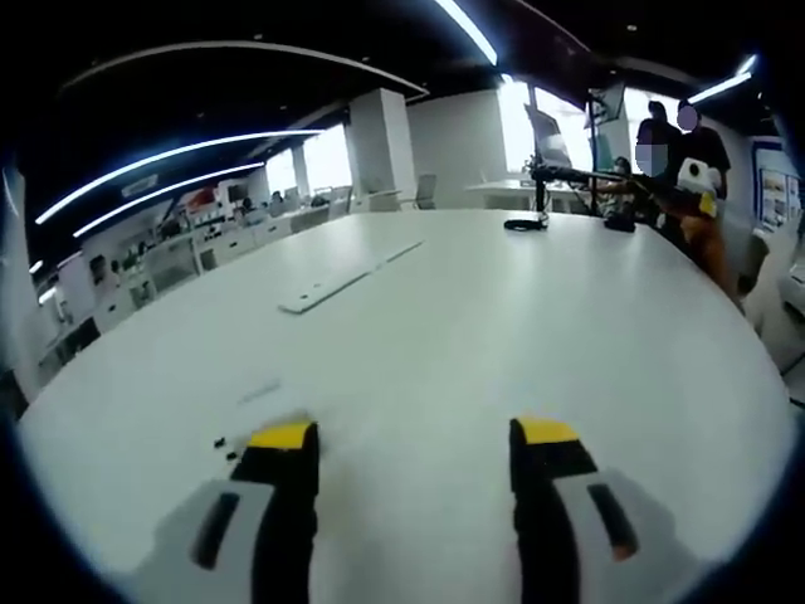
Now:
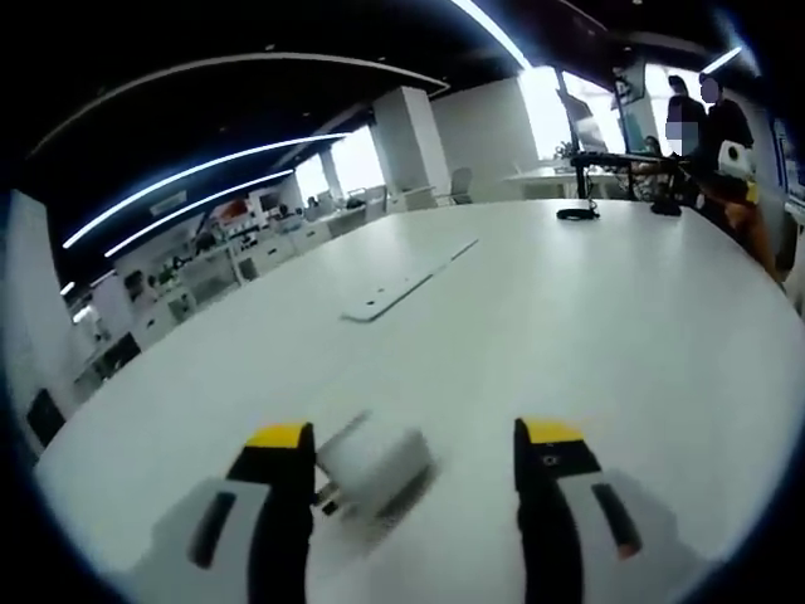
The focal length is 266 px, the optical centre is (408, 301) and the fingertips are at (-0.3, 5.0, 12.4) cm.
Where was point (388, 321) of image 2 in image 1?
[320, 314]
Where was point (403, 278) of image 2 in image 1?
[343, 275]
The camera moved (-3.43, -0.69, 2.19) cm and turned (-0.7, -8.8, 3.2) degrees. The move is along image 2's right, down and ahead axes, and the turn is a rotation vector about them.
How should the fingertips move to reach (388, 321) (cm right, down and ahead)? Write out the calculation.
In image 1: (320, 314)
Lens distortion: too large to triangulate
Estimated depth ~ 28.1 cm
Right of the camera = (x - centre x) * depth / focal length = (388 - 408) * 28.1 / 266 = -2.1 cm
Down from the camera = (y - centre y) * depth / focal length = (321 - 301) * 28.1 / 266 = 2.1 cm
Offset = (right, down, depth) - fingertips = (-2.1, 2.1, 28.1) - (-0.3, 5.0, 12.4) = (-1.8, -2.9, 15.7) cm
Between the fingers? no
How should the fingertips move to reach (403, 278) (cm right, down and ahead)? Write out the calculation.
In image 1: (343, 275)
Lens distortion: too large to triangulate
Estimated depth ~ 37.5 cm
Right of the camera = (x - centre x) * depth / focal length = (403 - 408) * 37.5 / 266 = -0.7 cm
Down from the camera = (y - centre y) * depth / focal length = (278 - 301) * 37.5 / 266 = -3.2 cm
Offset = (right, down, depth) - fingertips = (-0.7, -3.2, 37.5) - (-0.3, 5.0, 12.4) = (-0.4, -8.2, 25.1) cm
Between the fingers? no
